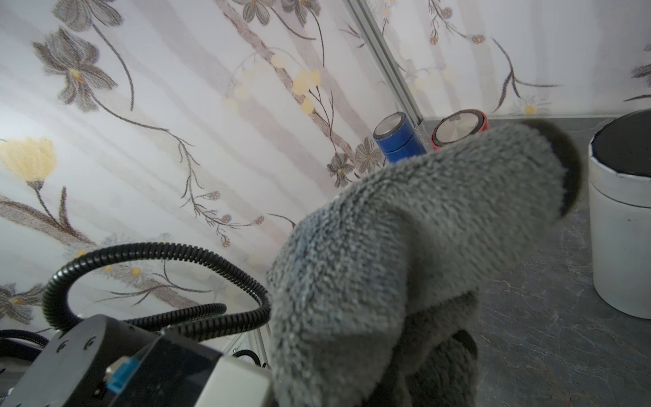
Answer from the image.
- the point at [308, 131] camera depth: 63 cm
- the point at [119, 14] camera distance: 43 cm
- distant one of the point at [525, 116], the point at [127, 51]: the point at [525, 116]
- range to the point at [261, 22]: 52 cm
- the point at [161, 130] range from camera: 49 cm
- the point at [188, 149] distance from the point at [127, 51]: 19 cm
